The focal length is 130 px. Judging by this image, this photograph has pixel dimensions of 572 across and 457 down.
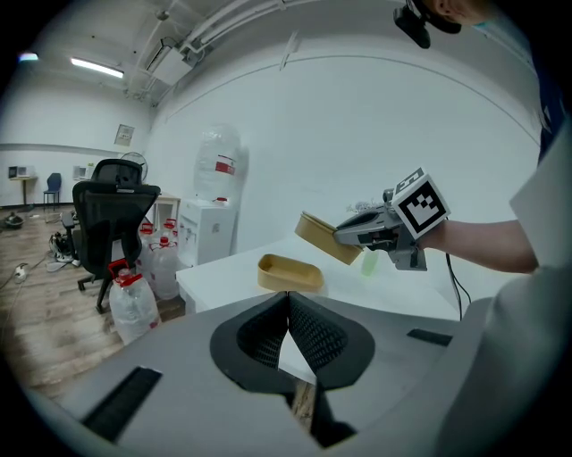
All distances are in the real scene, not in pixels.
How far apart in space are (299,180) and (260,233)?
423mm

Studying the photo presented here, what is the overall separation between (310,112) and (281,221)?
2.404 ft

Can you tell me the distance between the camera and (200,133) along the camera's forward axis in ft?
3.96

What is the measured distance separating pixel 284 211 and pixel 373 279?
58.6 centimetres

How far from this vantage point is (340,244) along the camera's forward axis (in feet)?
0.87

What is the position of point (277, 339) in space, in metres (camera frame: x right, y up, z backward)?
(-0.006, -0.085, -0.085)

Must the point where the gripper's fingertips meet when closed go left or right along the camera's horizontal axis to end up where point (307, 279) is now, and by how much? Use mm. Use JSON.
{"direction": "right", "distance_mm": 59}

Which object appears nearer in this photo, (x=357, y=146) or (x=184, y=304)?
(x=357, y=146)

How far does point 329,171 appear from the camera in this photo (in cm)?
68.2

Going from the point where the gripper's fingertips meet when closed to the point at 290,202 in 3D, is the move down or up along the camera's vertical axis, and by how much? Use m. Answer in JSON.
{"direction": "up", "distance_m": 0.206}

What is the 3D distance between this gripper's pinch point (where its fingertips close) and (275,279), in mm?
197

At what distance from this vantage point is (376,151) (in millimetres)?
568

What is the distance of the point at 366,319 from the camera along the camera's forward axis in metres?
0.06

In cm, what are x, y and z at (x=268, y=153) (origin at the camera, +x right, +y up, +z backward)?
(-11.2, 49.7, -83.6)

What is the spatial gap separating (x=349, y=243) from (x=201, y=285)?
314 mm

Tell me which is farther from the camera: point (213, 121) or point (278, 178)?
point (213, 121)

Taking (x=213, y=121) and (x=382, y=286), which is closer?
(x=382, y=286)

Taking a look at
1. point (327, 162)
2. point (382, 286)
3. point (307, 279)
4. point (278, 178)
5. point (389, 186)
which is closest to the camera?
point (307, 279)

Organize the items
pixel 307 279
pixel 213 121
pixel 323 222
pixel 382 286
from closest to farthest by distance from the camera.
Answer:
pixel 323 222 < pixel 307 279 < pixel 382 286 < pixel 213 121

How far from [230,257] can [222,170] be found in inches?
25.17

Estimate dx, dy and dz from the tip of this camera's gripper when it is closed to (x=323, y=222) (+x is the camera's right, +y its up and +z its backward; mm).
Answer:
(72, 64, -164)

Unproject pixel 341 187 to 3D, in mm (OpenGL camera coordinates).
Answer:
(296, 210, -662)

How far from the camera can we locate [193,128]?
4.234 feet

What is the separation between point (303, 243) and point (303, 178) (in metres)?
0.37

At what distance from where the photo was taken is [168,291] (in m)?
0.86

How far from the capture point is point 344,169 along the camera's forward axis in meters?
0.65

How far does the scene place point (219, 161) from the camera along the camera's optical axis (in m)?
0.75
